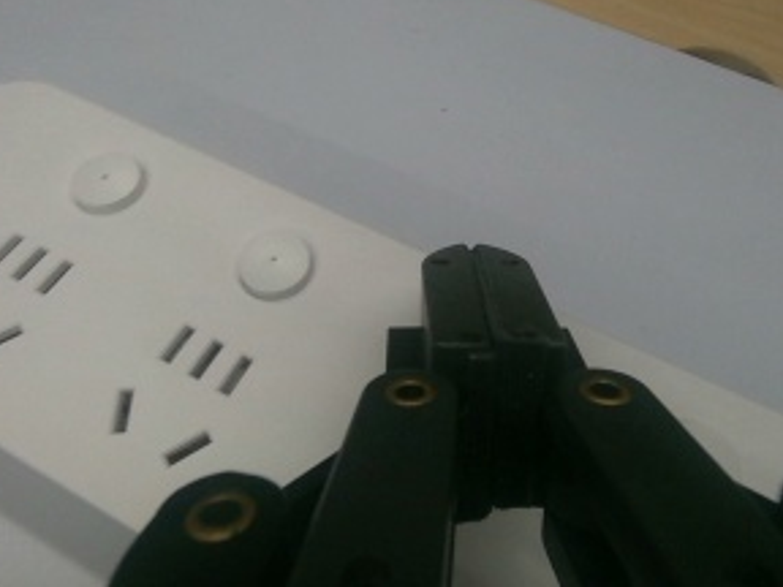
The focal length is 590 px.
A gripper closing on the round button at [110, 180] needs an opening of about 1.5 centimeters.
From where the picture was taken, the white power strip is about 10.8 centimeters away.
